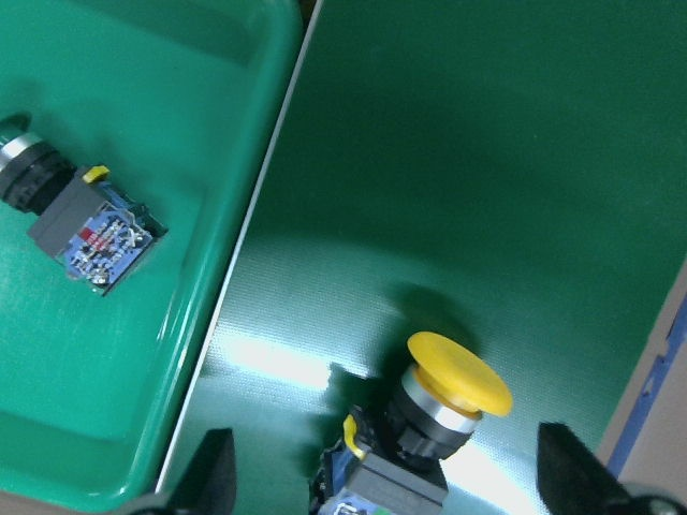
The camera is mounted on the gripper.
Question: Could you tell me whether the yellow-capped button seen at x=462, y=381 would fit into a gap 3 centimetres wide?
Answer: Yes.

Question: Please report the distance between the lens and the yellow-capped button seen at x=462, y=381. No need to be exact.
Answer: 15 centimetres.

